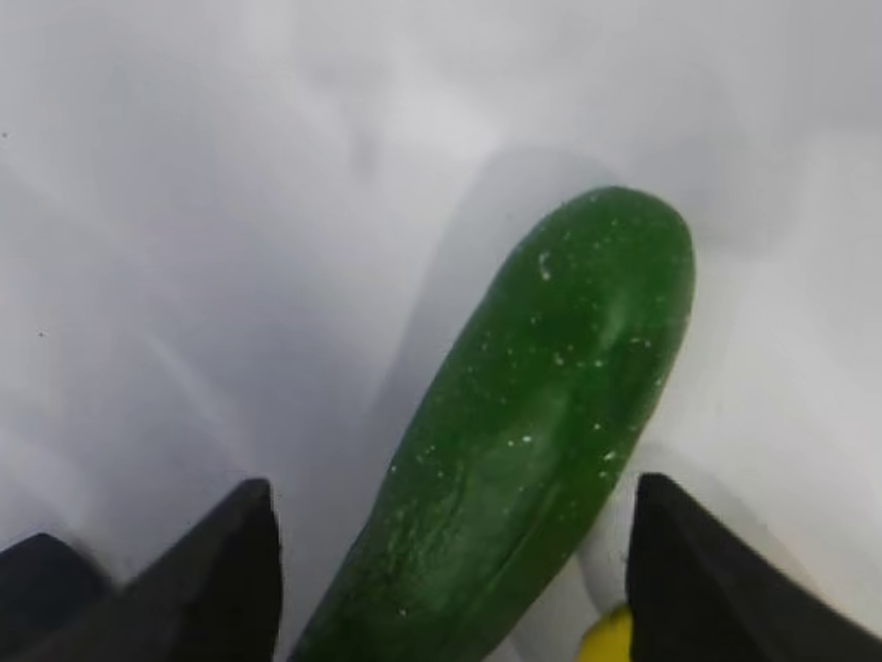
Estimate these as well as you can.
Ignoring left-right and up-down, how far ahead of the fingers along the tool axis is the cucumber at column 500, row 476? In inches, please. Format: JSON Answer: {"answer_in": 1.0}
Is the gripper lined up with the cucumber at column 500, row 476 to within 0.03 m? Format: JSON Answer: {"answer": true}
